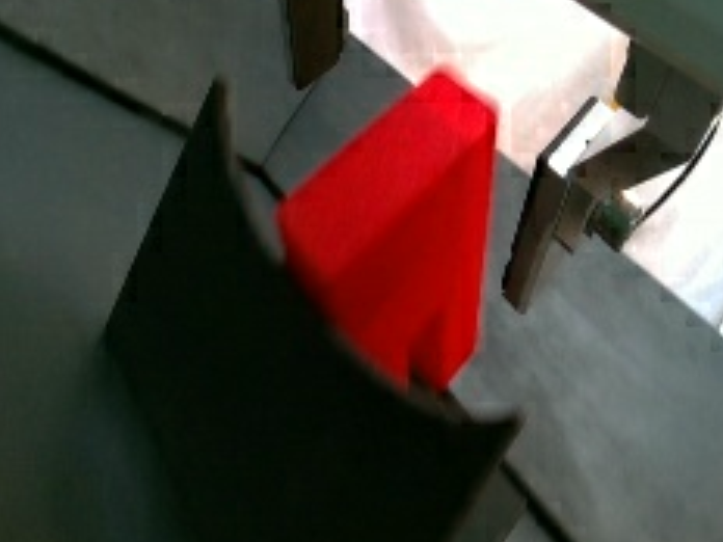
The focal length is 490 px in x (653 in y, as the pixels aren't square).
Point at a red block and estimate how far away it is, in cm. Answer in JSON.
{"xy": [387, 238], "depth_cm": 12.3}
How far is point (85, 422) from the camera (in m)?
0.133
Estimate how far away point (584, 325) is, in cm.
37.1
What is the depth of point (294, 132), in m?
0.487
